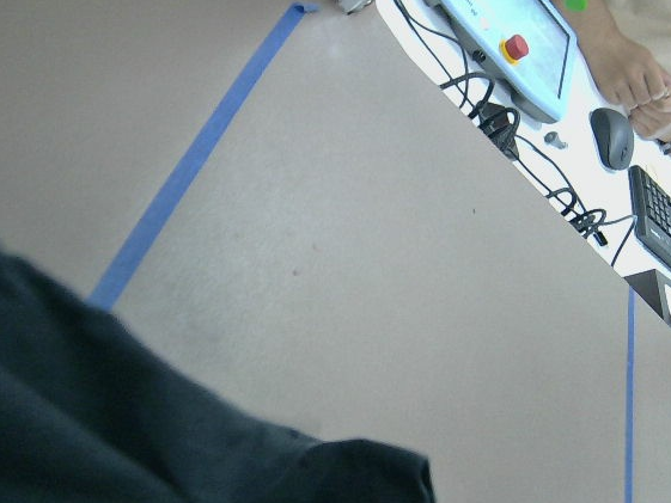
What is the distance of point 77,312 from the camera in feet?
0.651

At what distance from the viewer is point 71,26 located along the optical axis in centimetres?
24.4

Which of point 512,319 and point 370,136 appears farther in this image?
point 512,319

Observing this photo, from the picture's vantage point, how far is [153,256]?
237 millimetres

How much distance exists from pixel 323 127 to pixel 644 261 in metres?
0.689

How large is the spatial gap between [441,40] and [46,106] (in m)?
0.533

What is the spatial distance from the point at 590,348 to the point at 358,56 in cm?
29.3

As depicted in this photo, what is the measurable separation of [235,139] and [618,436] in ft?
1.217

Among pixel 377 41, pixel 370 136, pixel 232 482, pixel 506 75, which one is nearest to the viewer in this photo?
pixel 232 482

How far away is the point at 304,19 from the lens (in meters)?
0.347

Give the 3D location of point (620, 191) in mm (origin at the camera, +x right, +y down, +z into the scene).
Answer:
(440, -93, 863)

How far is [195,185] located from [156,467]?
4.95 inches

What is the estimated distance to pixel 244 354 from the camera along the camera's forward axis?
25.1 cm

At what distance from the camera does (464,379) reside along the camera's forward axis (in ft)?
1.119

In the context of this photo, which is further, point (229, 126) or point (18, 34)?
point (229, 126)

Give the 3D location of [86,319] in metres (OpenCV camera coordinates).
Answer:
(-0.090, 0.025, 0.199)

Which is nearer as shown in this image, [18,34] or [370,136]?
[18,34]

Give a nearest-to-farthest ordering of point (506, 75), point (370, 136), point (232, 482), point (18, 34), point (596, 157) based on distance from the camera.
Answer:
point (232, 482) → point (18, 34) → point (370, 136) → point (506, 75) → point (596, 157)

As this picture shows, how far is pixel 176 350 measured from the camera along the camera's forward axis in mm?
231

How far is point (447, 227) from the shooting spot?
0.377m

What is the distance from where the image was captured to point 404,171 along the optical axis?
36.6 centimetres

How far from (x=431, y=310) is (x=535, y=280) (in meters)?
0.129

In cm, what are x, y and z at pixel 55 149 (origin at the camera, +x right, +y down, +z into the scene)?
(-11.5, -4.2, 22.4)
